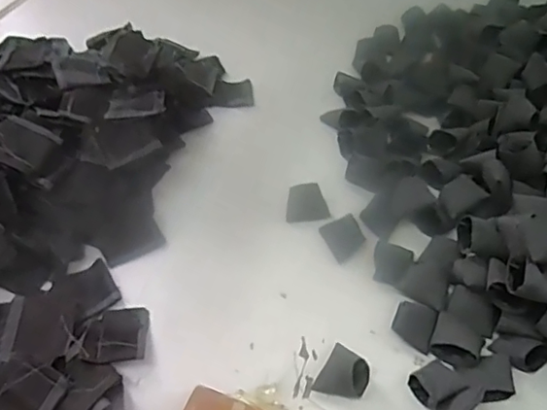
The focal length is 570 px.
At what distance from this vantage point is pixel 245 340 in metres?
0.47

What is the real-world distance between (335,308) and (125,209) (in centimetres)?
21.7

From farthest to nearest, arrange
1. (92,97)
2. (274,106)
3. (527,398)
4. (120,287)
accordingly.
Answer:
(274,106)
(92,97)
(120,287)
(527,398)

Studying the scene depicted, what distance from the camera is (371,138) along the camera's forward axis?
1.969ft

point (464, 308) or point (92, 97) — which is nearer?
point (464, 308)

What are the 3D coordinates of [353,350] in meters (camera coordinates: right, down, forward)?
(0.066, 0.121, 0.467)

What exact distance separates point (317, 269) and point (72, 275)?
21.6 centimetres

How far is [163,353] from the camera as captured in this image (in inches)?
18.26

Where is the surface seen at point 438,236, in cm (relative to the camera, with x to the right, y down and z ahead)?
(15.4, 3.0, 52.1)

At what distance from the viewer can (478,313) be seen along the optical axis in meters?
0.47

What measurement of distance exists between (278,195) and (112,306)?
7.50 inches

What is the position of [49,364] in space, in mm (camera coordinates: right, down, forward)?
(-167, 120, 433)

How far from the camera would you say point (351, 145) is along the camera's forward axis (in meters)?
0.61

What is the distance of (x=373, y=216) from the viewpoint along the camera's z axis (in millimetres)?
547

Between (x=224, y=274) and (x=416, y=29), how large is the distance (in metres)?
0.44

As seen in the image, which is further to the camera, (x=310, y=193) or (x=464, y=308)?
(x=310, y=193)

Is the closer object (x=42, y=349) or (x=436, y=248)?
(x=42, y=349)

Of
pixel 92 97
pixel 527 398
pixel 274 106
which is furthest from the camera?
pixel 274 106

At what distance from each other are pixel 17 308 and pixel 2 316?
0.037 feet

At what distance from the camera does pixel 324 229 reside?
54.4 centimetres

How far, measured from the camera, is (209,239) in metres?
0.54

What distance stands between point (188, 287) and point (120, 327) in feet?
0.22

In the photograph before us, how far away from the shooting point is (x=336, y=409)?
0.43 metres
